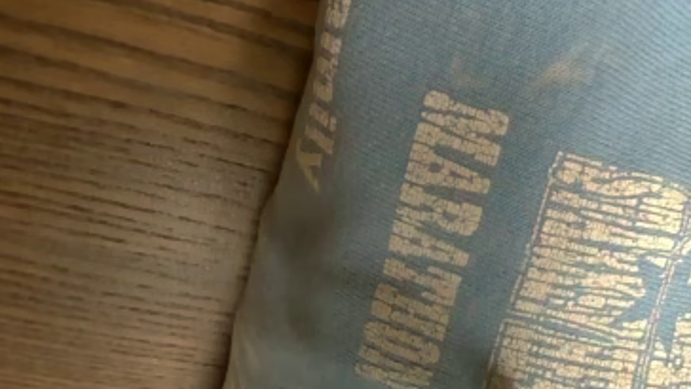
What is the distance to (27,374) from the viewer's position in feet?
0.566

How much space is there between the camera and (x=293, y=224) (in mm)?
125

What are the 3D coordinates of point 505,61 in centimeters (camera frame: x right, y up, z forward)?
(2.7, 2.2, 10.3)

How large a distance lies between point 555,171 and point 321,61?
4.6cm

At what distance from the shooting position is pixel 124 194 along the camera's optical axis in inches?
5.73

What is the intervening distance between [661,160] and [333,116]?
6.1cm

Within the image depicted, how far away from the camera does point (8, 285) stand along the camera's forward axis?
0.517 ft

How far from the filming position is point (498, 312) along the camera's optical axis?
11.1cm

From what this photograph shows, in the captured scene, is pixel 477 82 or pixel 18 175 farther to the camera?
pixel 18 175

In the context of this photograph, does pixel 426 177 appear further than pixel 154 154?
No

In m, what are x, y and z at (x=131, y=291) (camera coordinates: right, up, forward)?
(-0.054, -0.025, 0.160)

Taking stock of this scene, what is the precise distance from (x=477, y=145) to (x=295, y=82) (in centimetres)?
4.6

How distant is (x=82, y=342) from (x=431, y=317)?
0.103 meters

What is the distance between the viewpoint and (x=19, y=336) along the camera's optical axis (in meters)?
0.166

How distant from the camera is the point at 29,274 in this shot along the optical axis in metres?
0.156

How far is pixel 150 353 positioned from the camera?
171 mm

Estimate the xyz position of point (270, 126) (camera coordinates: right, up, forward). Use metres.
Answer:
(-0.016, 0.015, 0.139)

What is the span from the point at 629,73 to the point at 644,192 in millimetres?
22

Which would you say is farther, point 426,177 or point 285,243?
point 285,243

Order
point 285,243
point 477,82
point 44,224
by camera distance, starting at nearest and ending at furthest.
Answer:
point 477,82, point 285,243, point 44,224

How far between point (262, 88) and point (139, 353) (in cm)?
8.5

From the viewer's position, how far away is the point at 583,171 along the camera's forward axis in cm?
10.7

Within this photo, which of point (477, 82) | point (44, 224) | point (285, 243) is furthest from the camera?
point (44, 224)
